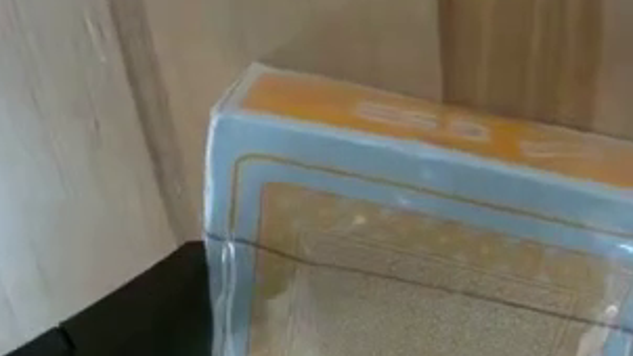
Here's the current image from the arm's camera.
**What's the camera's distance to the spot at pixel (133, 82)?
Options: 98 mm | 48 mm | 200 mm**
98 mm

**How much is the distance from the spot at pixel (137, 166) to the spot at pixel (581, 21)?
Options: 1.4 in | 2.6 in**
2.6 in

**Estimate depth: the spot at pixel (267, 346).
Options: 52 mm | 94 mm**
94 mm

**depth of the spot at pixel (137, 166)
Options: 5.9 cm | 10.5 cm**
10.5 cm

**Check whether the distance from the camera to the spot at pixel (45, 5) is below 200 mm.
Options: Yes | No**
Yes

